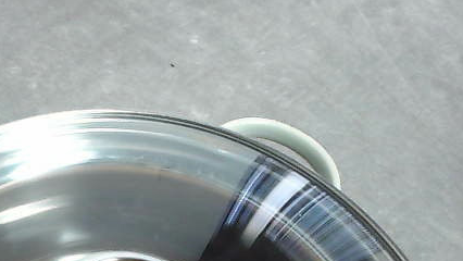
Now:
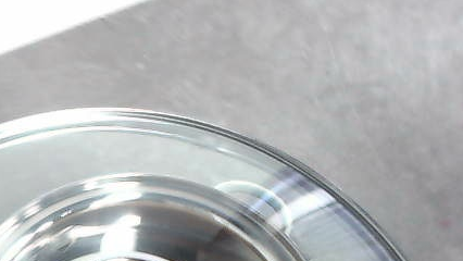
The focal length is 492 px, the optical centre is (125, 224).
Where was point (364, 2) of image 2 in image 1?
out of view
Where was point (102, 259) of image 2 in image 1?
moved
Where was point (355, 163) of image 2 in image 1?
[372, 81]
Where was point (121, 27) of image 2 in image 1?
out of view
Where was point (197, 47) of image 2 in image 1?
out of view
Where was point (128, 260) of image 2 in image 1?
moved
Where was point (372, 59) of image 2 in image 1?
out of view
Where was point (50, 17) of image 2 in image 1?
out of view
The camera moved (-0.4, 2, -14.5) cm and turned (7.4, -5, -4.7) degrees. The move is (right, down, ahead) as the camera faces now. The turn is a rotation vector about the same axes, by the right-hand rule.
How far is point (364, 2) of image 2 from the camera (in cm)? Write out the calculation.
Same point in image 1: out of view, so can't triangulate
Depth by eye ≈ 77.2 cm
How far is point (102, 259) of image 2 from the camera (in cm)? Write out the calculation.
Same point in image 1: it moved, so can't triangulate
Depth by eye ≈ 11.8 cm
